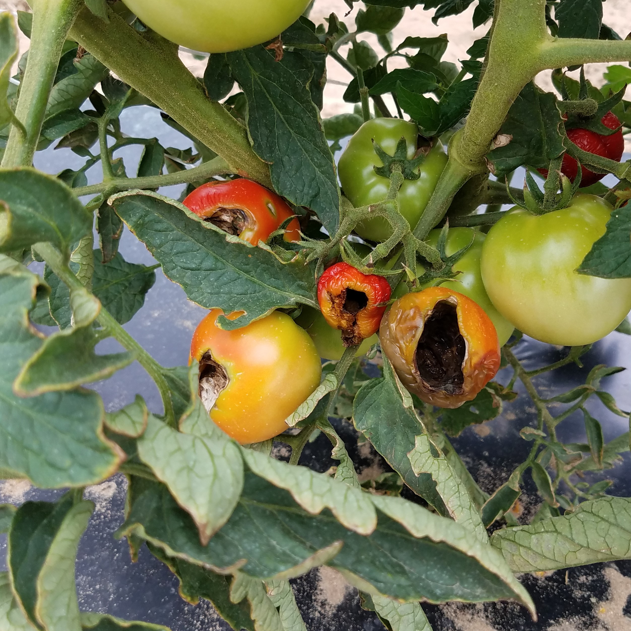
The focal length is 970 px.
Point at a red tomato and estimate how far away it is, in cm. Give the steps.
Location: (242, 209)
Edge pixels: (190, 194), (299, 227)
Apparent span = √((299 − 190)² + (227 − 194)²) = 114 px
Physical span ≈ 5.1 cm
Depth = focal length × physical span / apparent span = 970 × 5.1 / 114 = 43.4 cm
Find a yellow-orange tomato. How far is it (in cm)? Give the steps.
Location: (255, 374)
Edge pixels: (199, 389), (318, 356)
Apparent span = √((318 − 199)² + (389 − 356)²) = 123 px
Physical span ≈ 5.3 cm
Depth = focal length × physical span / apparent span = 970 × 5.3 / 123 = 41.8 cm
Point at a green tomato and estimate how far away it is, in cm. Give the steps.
Location: (551, 273)
Edge pixels: (506, 214), (604, 334)
Apparent span = √((604 − 506)² + (334 − 214)²) = 155 px
Physical span ≈ 6.4 cm
Depth = focal length × physical span / apparent span = 970 × 6.4 / 155 = 40.1 cm
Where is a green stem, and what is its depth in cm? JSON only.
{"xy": [45, 35], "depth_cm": 32.3}
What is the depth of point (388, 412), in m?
0.40
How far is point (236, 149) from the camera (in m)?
0.43
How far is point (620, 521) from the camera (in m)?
0.40
